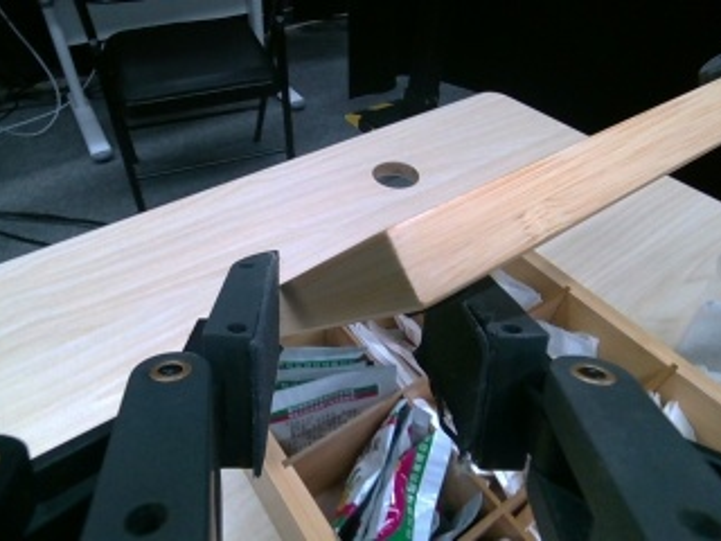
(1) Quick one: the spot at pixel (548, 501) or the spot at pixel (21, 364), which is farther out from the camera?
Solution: the spot at pixel (21, 364)
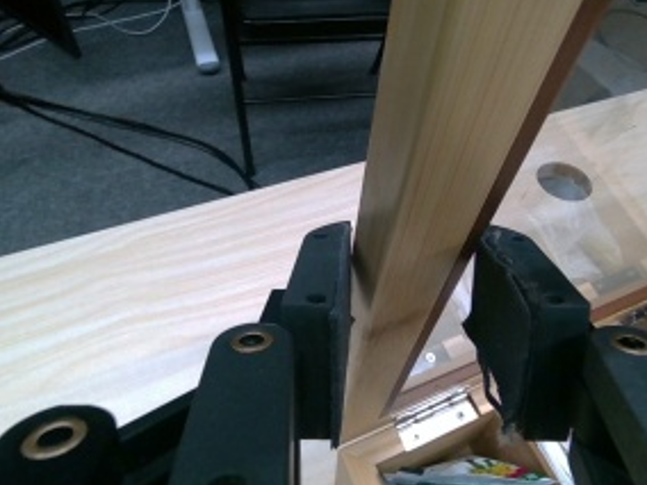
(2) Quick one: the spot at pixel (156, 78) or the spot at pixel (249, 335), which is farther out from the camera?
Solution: the spot at pixel (156, 78)
